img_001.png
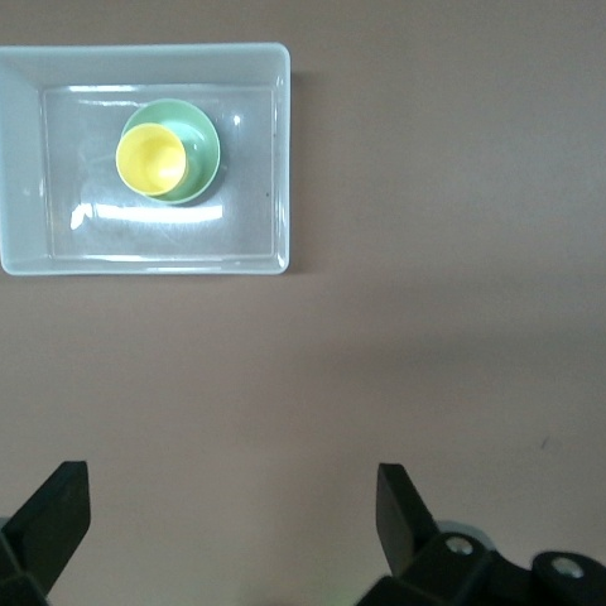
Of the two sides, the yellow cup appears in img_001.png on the left.
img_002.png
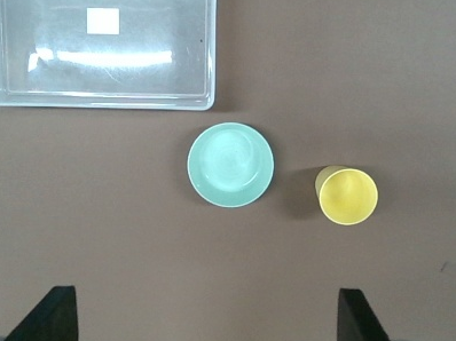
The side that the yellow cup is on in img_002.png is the right.
